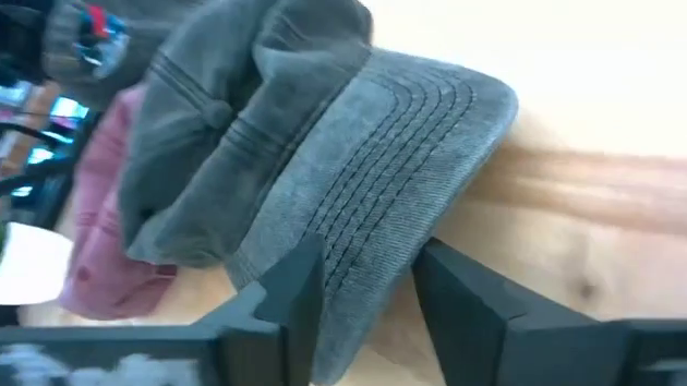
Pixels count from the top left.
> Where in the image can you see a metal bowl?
not found
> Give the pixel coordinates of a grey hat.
[321, 161]
